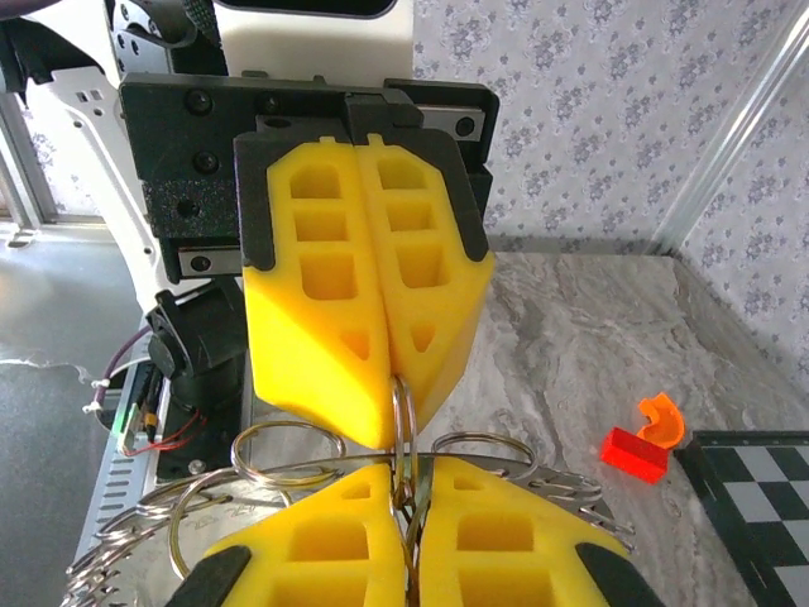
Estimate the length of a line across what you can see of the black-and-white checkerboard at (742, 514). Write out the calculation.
Real size ≈ 14.5 cm
Edge pixels: (742, 433), (742, 573)
Apparent size = 573 − 433 = 140 px
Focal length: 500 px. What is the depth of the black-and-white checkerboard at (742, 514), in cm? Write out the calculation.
Depth = focal length × real size ÷ apparent size = 500 × 14.5 ÷ 140 = 51.8 cm
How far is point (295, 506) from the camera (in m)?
0.08
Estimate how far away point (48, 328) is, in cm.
54.0
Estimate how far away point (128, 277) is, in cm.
61.7
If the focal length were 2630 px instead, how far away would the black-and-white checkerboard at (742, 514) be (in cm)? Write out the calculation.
Depth = focal length × real size ÷ apparent size = 2630 × 14.5 ÷ 140 = 272.4 cm
